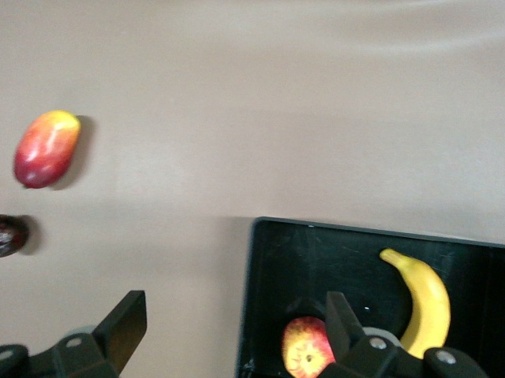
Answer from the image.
1. To bring the mango-like fruit located at (46,149) to the middle of the view, should the viewport pan right or left? Return JSON.
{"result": "left"}
2. Which of the apple or the banana would a right-to-left scan of the image pass over second? Return JSON.
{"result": "the apple"}
3. Putting the banana and the mango-like fruit located at (46,149) in a lunchbox without changing their sideways order in the image, on which side does the banana end up: right or left? Return JSON.
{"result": "right"}
4. After mirroring the image left-to-right, which would appear higher, the apple or the mango-like fruit located at (46,149)? Return JSON.
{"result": "the mango-like fruit"}
5. If you scatter-plot the objects' pixel coordinates on matplotlib's default y-up axes without inverting them, which of the banana or the mango-like fruit located at (46,149) is plotted higher? Return JSON.
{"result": "the banana"}
